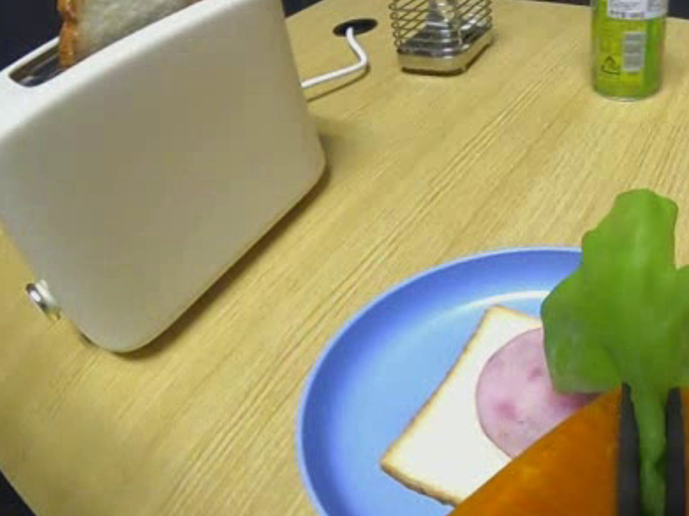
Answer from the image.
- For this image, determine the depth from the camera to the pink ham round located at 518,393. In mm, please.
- About 222 millimeters.
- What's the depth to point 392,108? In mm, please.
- Estimated at 480 millimeters.
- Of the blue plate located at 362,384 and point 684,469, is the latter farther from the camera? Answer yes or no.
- no
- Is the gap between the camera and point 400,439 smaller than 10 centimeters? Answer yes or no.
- no
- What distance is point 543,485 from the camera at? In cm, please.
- Depth: 10.1 centimeters.
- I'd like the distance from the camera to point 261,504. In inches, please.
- I'd say 9.8 inches.
